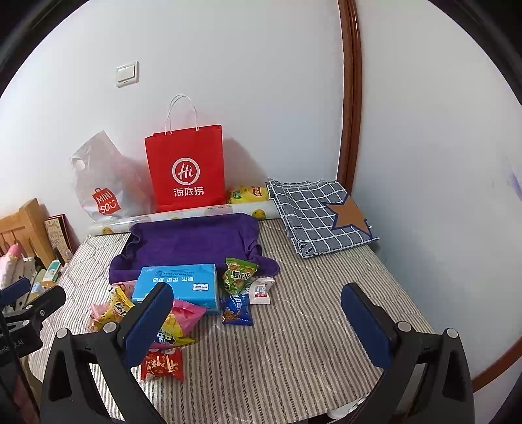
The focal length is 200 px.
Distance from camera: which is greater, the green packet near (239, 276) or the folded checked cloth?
the folded checked cloth
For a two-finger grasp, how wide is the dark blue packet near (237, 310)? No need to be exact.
about 2 inches
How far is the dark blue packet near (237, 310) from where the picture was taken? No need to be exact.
about 13 inches
